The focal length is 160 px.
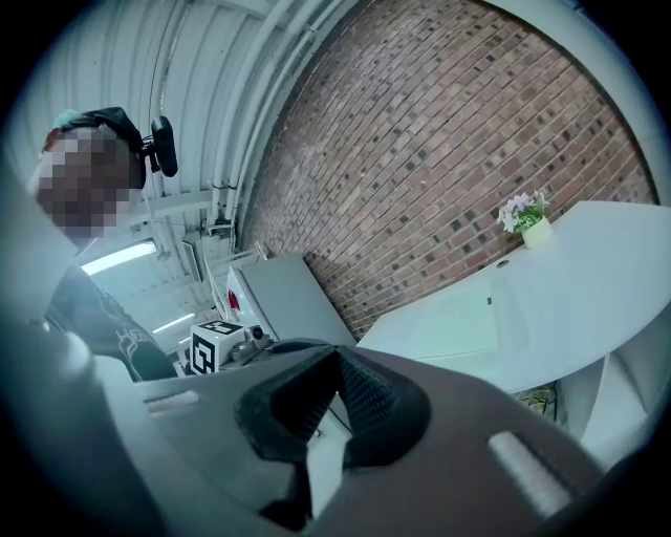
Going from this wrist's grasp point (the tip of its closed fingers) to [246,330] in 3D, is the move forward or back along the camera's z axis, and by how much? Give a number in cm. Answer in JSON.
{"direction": "forward", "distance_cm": 9.7}

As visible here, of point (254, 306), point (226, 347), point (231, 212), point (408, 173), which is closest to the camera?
point (226, 347)

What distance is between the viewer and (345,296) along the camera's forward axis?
47.33 inches

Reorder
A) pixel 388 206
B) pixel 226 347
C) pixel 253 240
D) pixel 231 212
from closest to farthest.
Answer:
pixel 226 347, pixel 388 206, pixel 231 212, pixel 253 240

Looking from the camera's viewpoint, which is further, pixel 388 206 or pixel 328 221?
pixel 328 221

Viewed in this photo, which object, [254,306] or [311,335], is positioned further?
[311,335]

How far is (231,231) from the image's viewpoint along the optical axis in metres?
1.98

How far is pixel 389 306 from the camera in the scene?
97.4 cm

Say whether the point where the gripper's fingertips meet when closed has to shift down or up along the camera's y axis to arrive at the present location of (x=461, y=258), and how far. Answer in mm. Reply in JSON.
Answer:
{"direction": "up", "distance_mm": 99}

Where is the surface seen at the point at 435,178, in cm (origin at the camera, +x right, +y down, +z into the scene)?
(46.8, -41.1, 59.5)

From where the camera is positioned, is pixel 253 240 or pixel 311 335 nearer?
pixel 311 335

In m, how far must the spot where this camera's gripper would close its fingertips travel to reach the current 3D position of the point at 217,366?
0.14

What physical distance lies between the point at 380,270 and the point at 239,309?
101.1 cm

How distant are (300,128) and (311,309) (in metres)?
1.37

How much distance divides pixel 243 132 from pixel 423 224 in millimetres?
1537

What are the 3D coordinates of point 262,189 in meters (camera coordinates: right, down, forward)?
(-0.754, -0.841, 1.499)

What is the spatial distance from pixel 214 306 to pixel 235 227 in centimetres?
275.1

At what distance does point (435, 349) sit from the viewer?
1.179 ft

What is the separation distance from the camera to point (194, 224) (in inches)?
72.81

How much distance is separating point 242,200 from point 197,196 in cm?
57.6

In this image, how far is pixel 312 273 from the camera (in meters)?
1.36

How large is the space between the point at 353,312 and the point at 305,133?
139.7 centimetres

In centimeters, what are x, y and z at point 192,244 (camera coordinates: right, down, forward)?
(-199.7, -33.2, 178.9)

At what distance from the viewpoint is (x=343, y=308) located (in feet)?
4.14

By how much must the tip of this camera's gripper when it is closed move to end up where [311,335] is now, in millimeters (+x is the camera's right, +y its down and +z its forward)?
(-137, 393, 896)

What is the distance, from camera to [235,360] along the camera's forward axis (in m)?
0.16

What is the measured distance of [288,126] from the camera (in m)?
1.01
